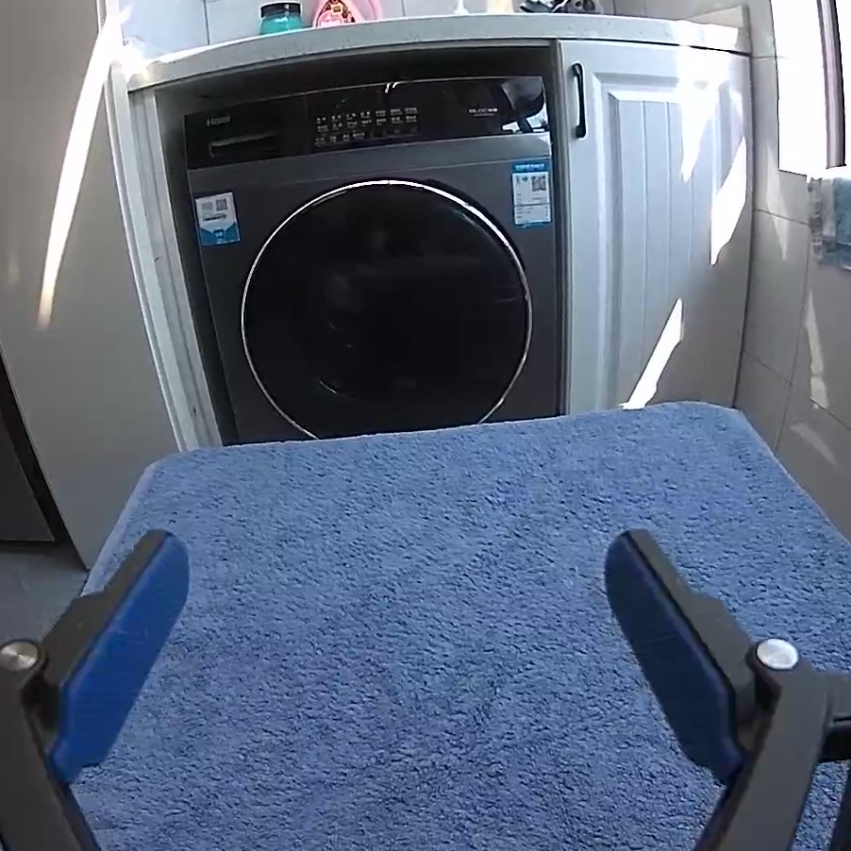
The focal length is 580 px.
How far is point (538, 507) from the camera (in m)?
0.43
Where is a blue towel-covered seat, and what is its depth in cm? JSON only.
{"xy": [397, 736], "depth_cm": 26.5}
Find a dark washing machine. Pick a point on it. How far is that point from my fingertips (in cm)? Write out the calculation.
Where the fingertips would meet: pixel (396, 524), depth ~ 13.1 cm
Dark washing machine: pixel (376, 233), depth ~ 87.8 cm
Ahead = object depth - fingertip depth = 87.8 - 13.1 = 74.7 cm
Right of the fingertips ~ -3.1 cm
Down from the fingertips ~ -25.2 cm
Total distance = sqrt(ahead**2 + right**2 + down**2) = sqrt(74.7**2 + (-3.1)**2 + (-25.2)**2) = 78.9 cm
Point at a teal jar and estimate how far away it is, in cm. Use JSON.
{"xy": [276, 16], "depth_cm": 120.3}
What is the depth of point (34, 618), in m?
0.94
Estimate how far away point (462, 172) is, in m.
0.86
